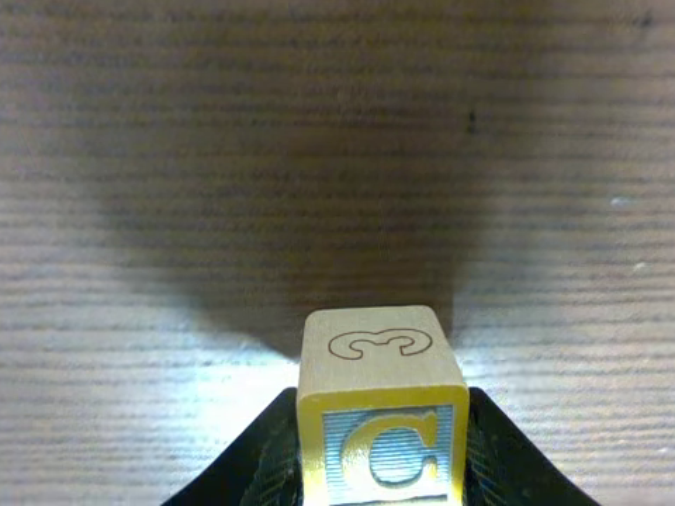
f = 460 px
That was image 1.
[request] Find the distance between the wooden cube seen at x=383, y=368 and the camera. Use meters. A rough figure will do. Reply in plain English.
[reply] The depth of the wooden cube seen at x=383, y=368 is 0.08 m.
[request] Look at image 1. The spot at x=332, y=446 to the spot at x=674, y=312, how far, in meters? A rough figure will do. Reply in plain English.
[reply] The Euclidean distance from the spot at x=332, y=446 to the spot at x=674, y=312 measures 0.09 m.
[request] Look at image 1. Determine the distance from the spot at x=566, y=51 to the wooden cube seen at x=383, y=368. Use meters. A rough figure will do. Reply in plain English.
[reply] The wooden cube seen at x=383, y=368 lies at a distance from the spot at x=566, y=51 of about 0.07 m.
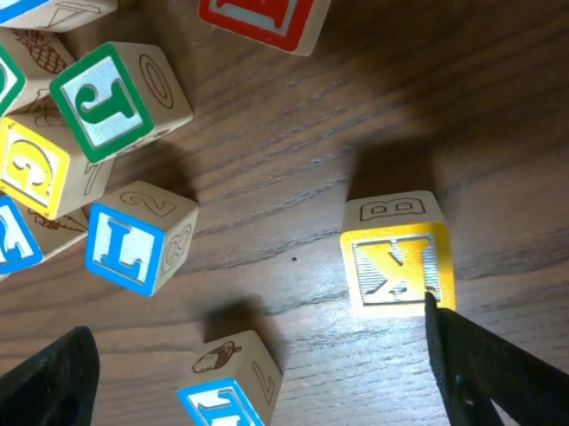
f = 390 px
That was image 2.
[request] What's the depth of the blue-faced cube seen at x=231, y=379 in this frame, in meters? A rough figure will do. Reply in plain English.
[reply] The camera sees the blue-faced cube seen at x=231, y=379 at a depth of 0.15 m.
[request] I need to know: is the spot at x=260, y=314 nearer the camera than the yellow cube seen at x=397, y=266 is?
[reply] no
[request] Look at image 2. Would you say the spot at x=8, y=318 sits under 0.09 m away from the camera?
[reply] no
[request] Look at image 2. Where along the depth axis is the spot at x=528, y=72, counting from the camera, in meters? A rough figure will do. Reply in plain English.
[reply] Measured from the camera, the spot at x=528, y=72 is 0.12 m away.
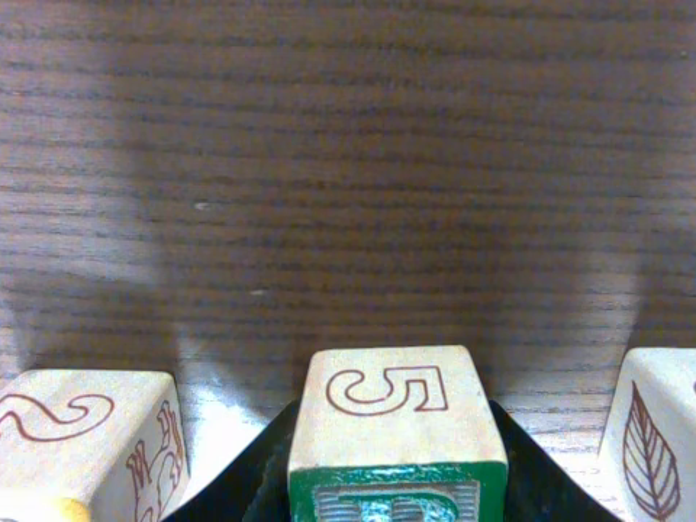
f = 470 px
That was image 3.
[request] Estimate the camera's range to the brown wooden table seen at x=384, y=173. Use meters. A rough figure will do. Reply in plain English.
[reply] Seen from the camera, the brown wooden table seen at x=384, y=173 lies at a depth of 0.08 m.
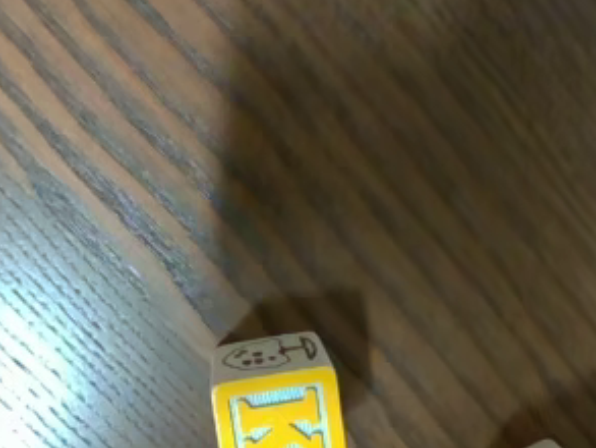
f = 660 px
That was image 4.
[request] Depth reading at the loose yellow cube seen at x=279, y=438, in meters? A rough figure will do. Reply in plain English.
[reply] The loose yellow cube seen at x=279, y=438 has a depth from the camera of 0.15 m.
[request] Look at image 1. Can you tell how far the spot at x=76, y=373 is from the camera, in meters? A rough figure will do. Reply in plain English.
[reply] The spot at x=76, y=373 lies at roughly 0.11 m from the camera.
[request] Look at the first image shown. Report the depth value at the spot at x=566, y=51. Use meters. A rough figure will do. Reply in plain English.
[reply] From the lens, the spot at x=566, y=51 is about 0.09 m away.
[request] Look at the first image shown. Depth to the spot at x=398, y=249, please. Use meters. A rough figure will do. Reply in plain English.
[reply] The camera is separated from the spot at x=398, y=249 by 0.10 m.
